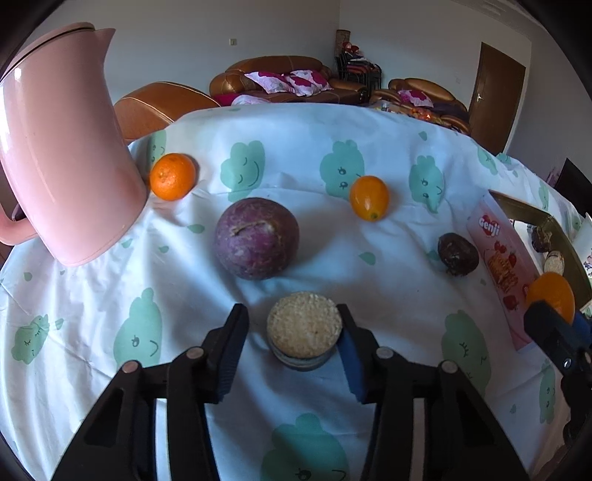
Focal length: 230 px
Input: What is the 3D position of the small round cake relative to the camera, given as x, y, z in mm with axes x right, y down, z forward?
Output: (7, 35, 100)
